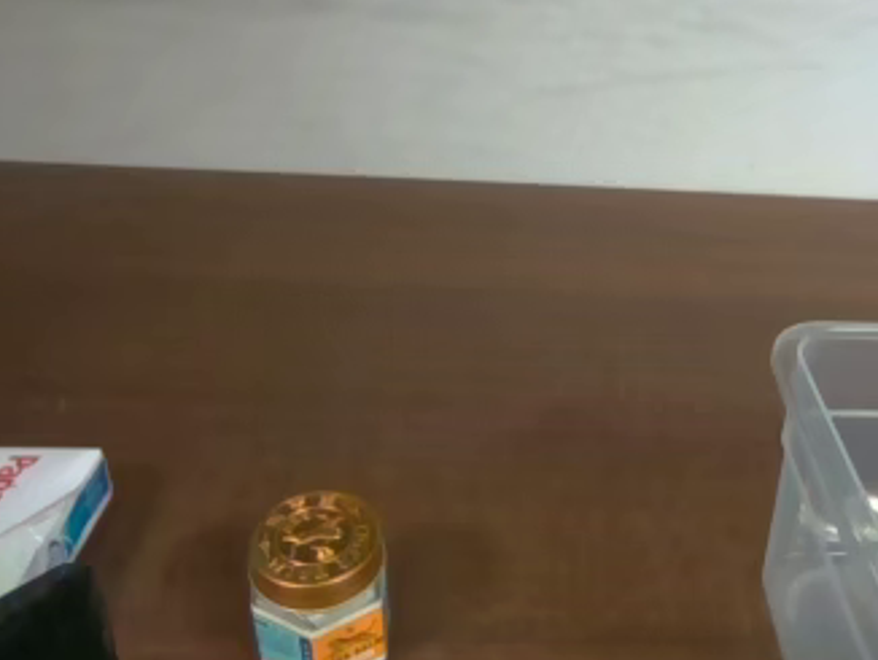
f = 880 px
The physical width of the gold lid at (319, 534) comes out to 39 millimeters.
